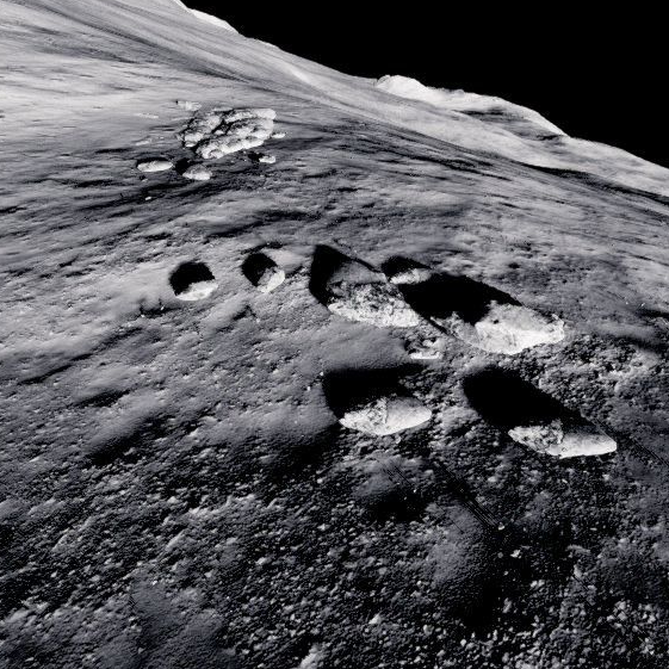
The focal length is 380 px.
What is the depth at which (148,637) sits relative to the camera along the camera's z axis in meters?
3.19

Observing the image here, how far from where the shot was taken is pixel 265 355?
19.2 feet

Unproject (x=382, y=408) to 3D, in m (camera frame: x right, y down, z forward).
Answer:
(0.60, 0.93, 4.86)

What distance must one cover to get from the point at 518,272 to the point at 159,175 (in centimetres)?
1045

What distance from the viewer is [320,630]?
3.20m

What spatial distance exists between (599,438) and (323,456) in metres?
3.20

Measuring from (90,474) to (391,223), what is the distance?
26.2 feet

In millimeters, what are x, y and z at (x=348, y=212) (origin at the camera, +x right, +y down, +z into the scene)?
(368, -3215, 9996)

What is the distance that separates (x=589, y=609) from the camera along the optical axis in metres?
3.28

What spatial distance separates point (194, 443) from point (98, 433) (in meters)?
1.32

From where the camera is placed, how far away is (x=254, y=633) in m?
3.19

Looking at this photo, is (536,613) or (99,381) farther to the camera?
(99,381)

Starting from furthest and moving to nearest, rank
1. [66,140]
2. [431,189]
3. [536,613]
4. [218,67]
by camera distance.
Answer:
[218,67] → [66,140] → [431,189] → [536,613]

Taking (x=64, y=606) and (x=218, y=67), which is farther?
(x=218, y=67)

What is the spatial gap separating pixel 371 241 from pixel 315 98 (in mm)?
81961

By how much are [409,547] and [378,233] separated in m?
6.91

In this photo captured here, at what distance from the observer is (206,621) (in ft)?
10.7

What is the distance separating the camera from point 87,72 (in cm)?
1957

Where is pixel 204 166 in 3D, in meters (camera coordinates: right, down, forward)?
(-3.85, -4.99, 11.17)

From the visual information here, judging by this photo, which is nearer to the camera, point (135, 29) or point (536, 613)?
point (536, 613)

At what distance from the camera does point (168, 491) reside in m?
4.22

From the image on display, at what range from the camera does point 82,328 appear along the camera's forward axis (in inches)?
257

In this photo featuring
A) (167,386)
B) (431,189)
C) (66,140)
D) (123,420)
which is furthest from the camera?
(66,140)
